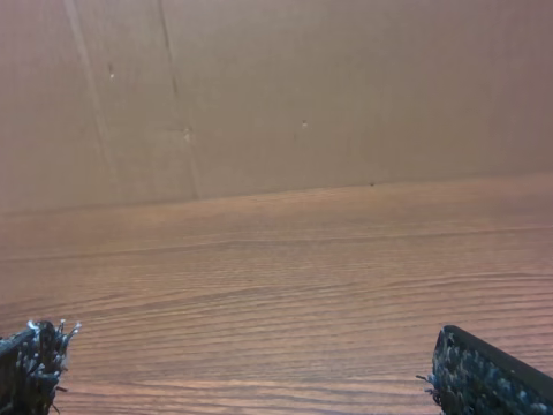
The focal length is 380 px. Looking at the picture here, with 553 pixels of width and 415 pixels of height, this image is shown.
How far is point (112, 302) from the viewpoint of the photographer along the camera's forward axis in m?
0.410

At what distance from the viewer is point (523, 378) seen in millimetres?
69

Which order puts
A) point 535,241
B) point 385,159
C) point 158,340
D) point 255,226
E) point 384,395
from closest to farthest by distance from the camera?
point 384,395 → point 158,340 → point 535,241 → point 255,226 → point 385,159

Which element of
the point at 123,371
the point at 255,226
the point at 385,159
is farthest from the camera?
the point at 385,159

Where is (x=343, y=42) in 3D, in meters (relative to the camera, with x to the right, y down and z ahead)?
(0.096, -0.238, 0.541)

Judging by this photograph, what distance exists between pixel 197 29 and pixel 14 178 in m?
0.427

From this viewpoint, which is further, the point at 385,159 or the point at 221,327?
the point at 385,159

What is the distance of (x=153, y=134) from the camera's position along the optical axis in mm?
604

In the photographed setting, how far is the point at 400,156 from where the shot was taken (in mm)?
609

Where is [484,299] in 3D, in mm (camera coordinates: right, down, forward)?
(196, 87, 364)

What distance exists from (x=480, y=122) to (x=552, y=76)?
106mm

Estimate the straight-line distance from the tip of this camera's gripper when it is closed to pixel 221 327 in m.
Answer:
0.282

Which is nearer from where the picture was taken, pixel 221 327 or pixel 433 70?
pixel 221 327

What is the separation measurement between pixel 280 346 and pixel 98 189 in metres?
0.475

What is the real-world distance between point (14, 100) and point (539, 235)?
2.553 feet

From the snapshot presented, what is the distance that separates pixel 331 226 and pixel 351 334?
0.197 m

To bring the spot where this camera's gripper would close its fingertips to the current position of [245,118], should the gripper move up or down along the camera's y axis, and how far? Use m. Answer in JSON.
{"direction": "up", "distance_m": 0.176}

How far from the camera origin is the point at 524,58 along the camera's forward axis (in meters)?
0.544

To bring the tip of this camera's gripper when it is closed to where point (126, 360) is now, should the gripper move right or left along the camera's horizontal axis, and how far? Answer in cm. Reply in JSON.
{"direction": "left", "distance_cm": 13.2}

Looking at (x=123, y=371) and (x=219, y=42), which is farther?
(x=219, y=42)

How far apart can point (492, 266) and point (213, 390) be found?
0.309 metres

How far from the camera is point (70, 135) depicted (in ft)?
1.996

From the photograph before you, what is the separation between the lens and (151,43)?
1.795ft

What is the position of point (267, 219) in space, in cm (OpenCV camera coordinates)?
(-1.4, 1.8, 55.1)

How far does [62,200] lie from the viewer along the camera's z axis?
65.8cm

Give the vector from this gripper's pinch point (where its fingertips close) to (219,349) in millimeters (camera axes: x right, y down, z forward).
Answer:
(-46, 95, 242)

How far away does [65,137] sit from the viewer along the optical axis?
2.003 feet
